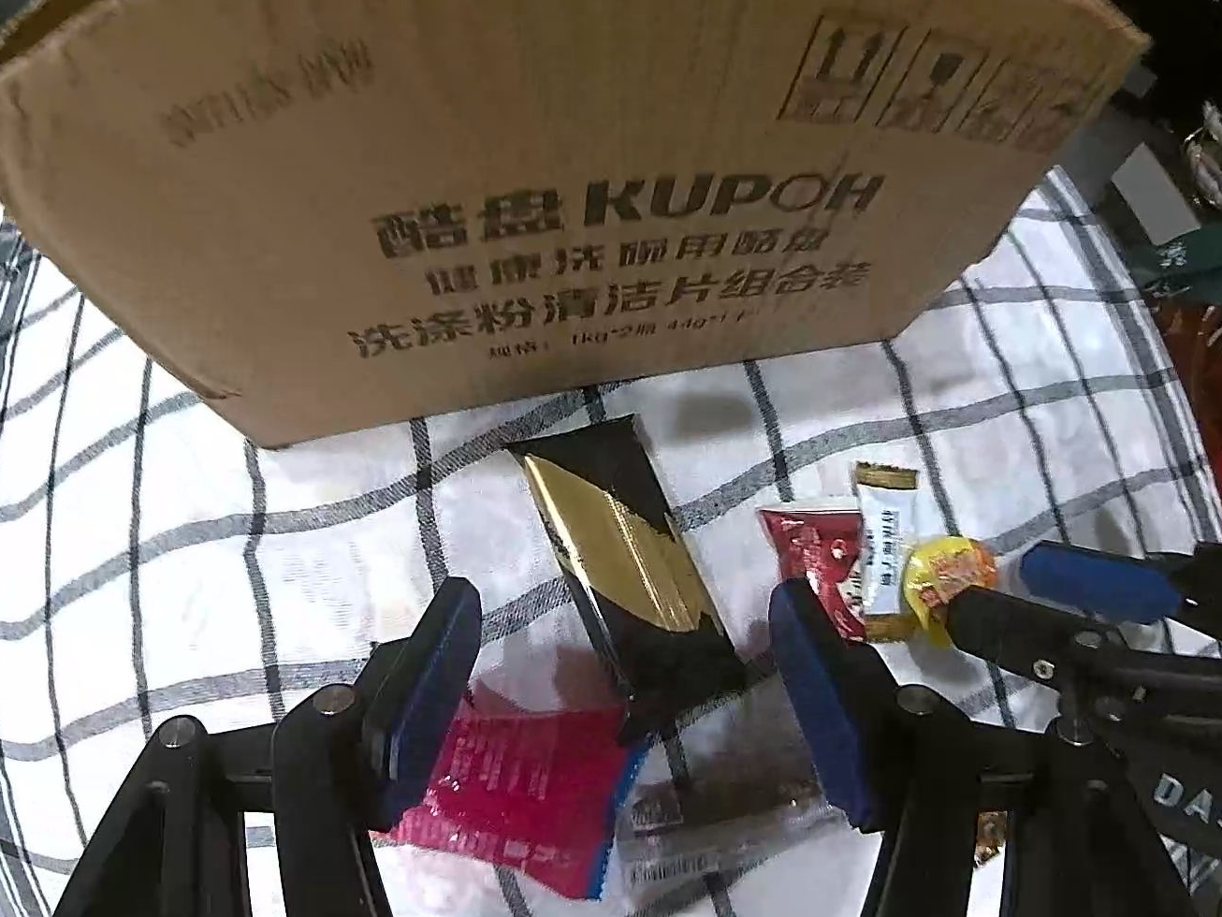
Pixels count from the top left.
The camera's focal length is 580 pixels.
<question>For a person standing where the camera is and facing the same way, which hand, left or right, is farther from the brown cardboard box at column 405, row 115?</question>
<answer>Right</answer>
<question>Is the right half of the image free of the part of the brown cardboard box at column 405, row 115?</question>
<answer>Yes</answer>
